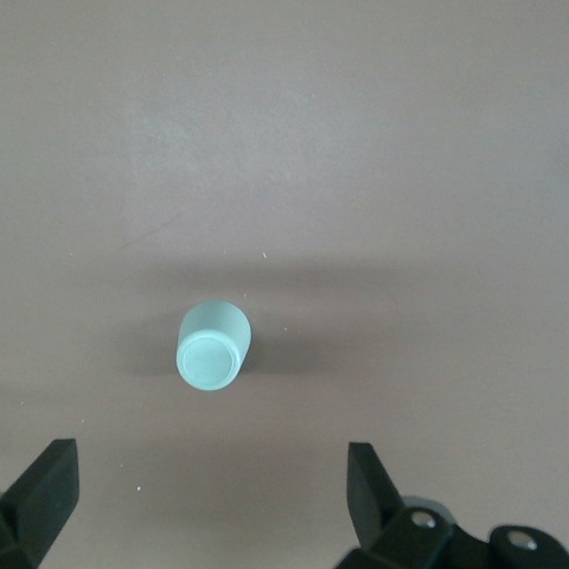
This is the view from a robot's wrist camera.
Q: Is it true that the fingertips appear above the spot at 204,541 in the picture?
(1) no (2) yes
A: 2
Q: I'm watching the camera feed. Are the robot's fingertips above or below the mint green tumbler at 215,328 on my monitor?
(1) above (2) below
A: 2
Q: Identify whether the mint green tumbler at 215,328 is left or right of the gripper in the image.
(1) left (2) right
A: 1
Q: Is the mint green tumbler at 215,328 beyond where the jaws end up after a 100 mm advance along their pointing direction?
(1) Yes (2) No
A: 1
